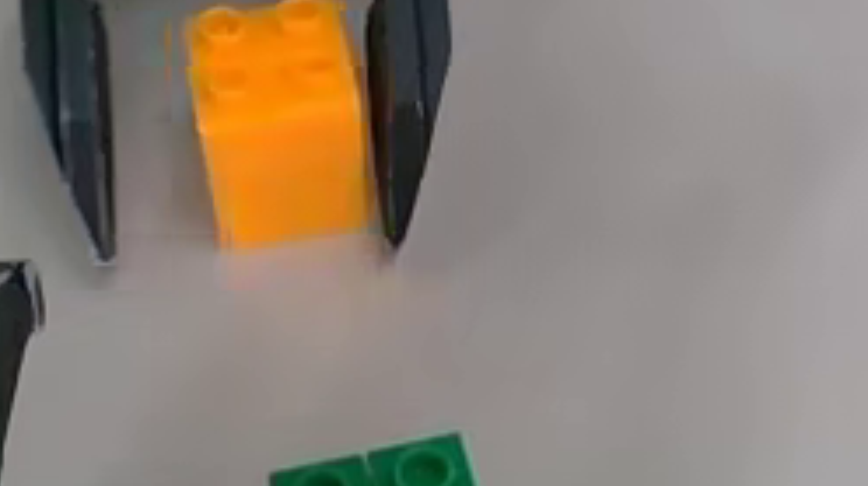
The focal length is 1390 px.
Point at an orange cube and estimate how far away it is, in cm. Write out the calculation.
Position in the image: (267, 68)
Edge pixels: (262, 10), (299, 235)
Span in pixels = sqrt((299 - 262)^2 + (235 - 10)^2) = 228 px
Real span: about 4.5 cm
Depth = focal length * real span / span in pixels = 1390 * 4.5 / 228 = 27.4 cm
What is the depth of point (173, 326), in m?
0.271
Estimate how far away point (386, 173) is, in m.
0.272
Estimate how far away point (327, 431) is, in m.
0.254
